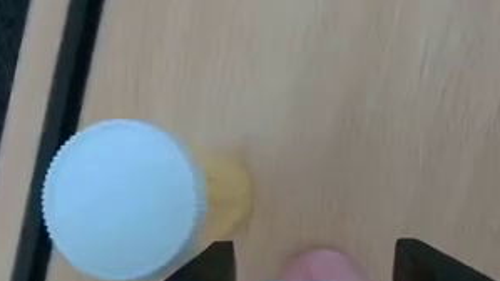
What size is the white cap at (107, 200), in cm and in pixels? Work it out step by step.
Physical span ≈ 2.6 cm
Edge pixels: (42, 200), (204, 200)
Span in the image = 204 - 42 = 162 px
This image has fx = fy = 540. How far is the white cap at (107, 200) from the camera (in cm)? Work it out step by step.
Distance from the camera = focal length × physical span / span in the image = 540 × 2.6 / 162 = 8.7 cm
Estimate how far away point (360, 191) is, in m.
0.14
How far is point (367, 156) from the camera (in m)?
0.14
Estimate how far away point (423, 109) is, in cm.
14.2
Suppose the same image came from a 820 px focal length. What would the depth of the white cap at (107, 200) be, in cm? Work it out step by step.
Distance from the camera = focal length × physical span / span in the image = 820 × 2.6 / 162 = 13.2 cm
